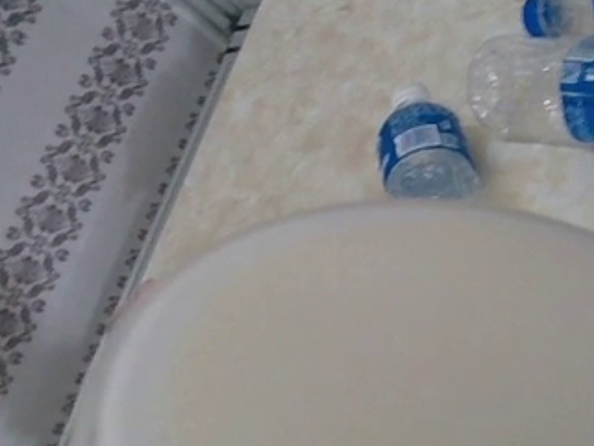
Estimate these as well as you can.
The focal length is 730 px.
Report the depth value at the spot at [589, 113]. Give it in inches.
16.4
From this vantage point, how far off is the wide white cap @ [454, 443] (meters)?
0.058
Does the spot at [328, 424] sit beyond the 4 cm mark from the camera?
Yes
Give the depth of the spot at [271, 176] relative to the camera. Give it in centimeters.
69.0
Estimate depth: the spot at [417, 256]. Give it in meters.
0.075
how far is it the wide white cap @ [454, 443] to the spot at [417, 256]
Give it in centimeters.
2.3
